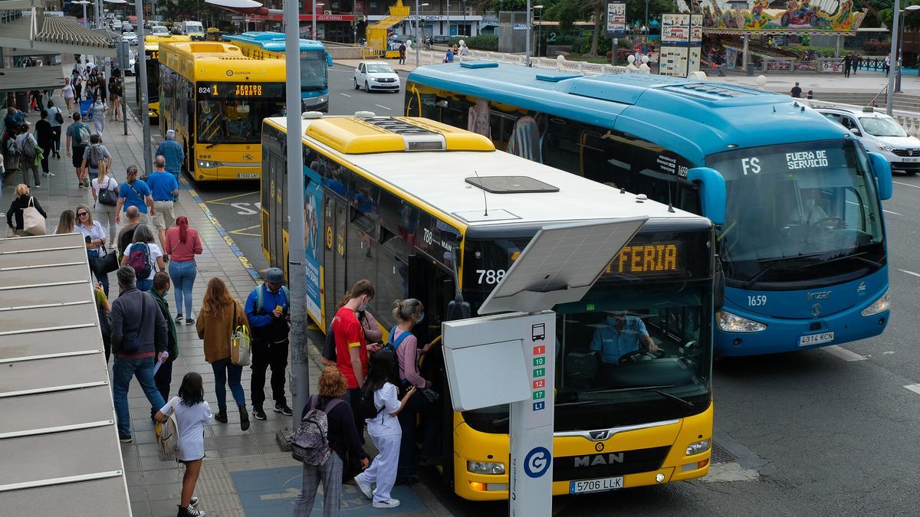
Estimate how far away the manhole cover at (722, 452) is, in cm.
1032.8
